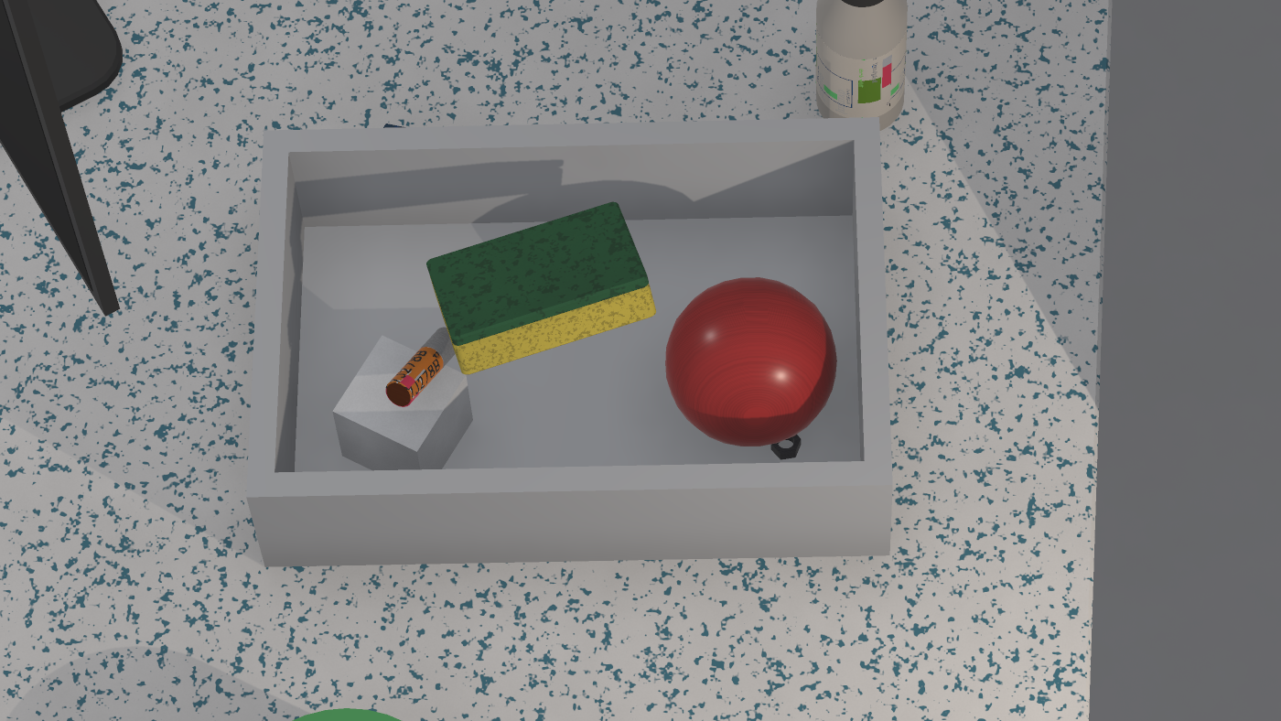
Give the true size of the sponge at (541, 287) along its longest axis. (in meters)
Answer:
0.10 m
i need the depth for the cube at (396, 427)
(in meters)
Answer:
1.95 m
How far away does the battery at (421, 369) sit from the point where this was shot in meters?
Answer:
1.95 m
